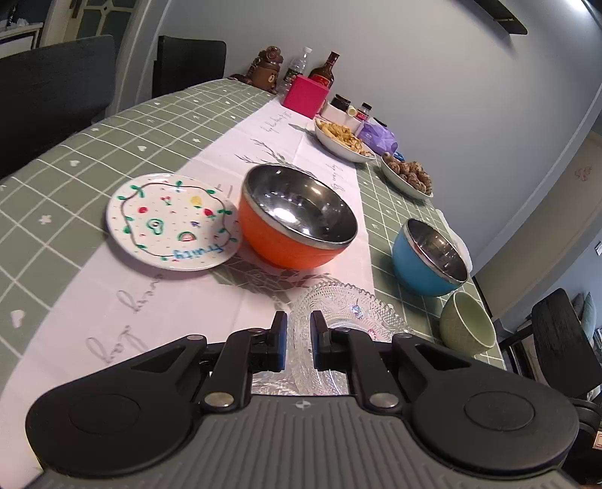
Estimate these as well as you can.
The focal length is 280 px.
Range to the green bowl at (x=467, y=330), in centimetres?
29.6 centimetres.
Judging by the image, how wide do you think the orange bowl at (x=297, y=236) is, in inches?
4.3 inches.
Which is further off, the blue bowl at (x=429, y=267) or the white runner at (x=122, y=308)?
The blue bowl.
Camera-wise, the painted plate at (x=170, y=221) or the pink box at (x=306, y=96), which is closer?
The painted plate.
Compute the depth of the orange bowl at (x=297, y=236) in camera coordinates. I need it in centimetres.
23.9 centimetres.
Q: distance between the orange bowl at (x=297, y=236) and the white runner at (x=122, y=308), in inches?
6.2 inches.
